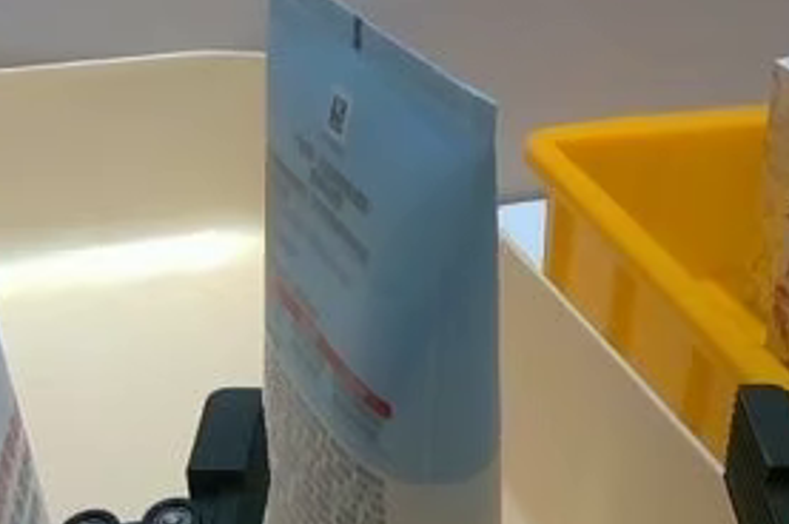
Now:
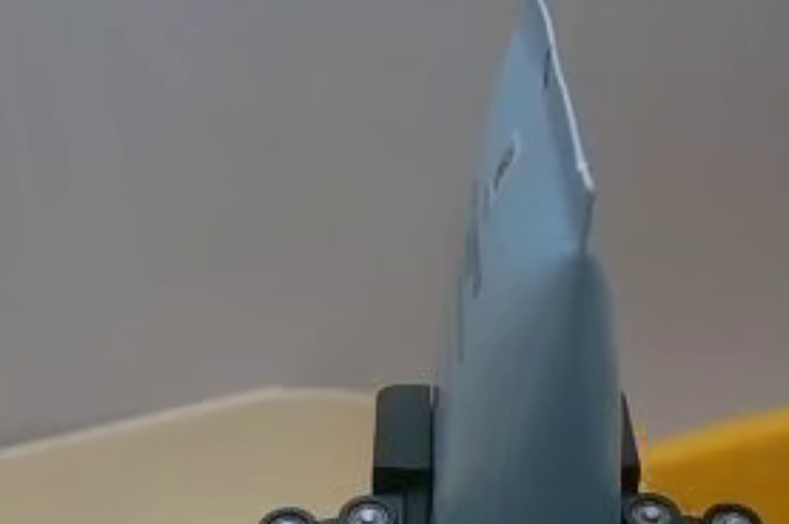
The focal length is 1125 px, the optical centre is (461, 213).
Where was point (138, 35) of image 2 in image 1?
out of view
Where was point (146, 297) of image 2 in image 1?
out of view
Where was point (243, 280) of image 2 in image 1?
out of view
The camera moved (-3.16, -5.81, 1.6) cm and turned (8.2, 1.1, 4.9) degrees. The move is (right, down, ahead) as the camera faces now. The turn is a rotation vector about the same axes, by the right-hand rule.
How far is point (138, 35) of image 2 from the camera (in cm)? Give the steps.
Match in image 1: out of view, so can't triangulate
Depth by eye: about 36.4 cm
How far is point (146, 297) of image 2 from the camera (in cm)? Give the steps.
Match in image 1: out of view, so can't triangulate
Depth by eye: about 39.2 cm
